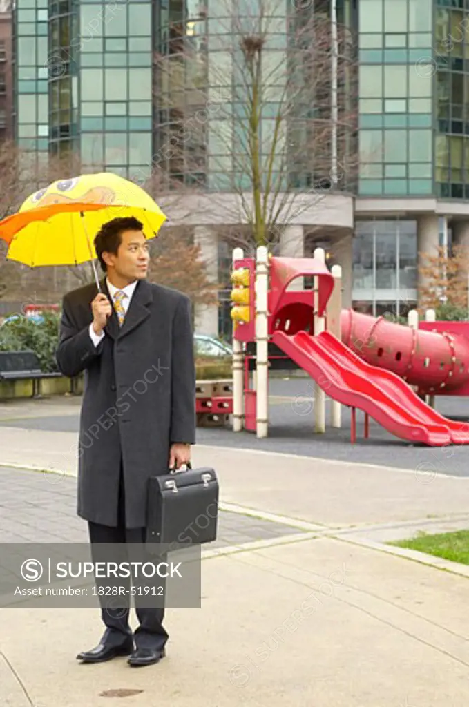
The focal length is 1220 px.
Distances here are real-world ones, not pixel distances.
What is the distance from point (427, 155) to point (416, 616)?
52.3 meters

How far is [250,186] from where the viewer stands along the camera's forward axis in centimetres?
4844

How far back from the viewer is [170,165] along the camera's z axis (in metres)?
42.8

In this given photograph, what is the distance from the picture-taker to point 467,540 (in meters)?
8.30

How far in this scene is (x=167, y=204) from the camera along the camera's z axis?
125 ft

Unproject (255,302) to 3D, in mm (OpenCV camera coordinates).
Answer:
(297, -727, 17438)

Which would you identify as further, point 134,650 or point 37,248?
point 37,248

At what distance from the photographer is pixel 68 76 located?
2343 inches

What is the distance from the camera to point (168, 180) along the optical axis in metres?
37.5

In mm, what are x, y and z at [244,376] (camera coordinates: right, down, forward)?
(148, 353, 18594)

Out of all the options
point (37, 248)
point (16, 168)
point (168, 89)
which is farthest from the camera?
point (168, 89)

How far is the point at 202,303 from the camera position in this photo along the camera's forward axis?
125 feet

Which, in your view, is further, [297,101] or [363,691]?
[297,101]

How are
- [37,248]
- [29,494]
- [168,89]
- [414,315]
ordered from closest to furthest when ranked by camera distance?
[37,248], [29,494], [414,315], [168,89]

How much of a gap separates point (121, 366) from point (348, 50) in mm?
42437

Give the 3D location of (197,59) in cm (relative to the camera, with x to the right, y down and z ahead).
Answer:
(-108, -866, 3581)

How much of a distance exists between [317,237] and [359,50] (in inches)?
347

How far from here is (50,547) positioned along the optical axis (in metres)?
7.94

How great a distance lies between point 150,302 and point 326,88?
32775 mm

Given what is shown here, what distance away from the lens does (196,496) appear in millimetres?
5227

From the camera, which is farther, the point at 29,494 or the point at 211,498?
the point at 29,494

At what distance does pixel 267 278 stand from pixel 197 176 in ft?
83.5

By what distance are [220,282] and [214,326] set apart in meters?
10.1
